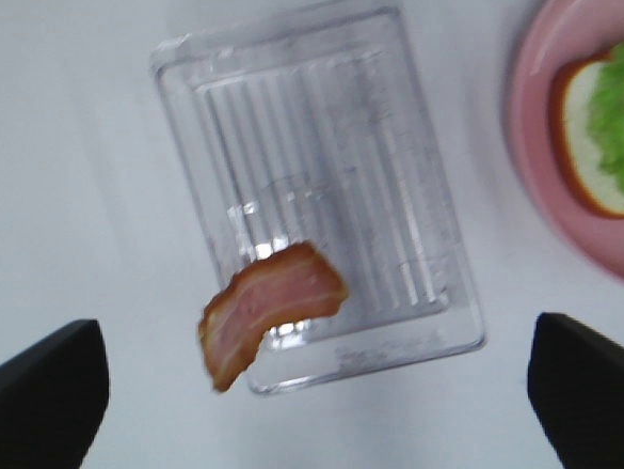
Q: What depth does the camera see the spot at pixel (332,339) at, in cm?
A: Approximately 33.2 cm
Q: Is it more than 68 cm from the camera to the spot at pixel (186,338)?
A: No
Q: How much distance lies between the spot at pixel (561,390) and the spot at pixel (186,338), point to point, in cm?
A: Approximately 26.1 cm
Q: Please report the distance between the lens and the spot at pixel (611,152). Use cm.
A: Approximately 29.1 cm
Q: distance camera the spot at pixel (515,135)
Use cm.
A: Approximately 29.9 cm
Q: What's the depth to the spot at pixel (620,255), in cm?
A: Approximately 31.3 cm
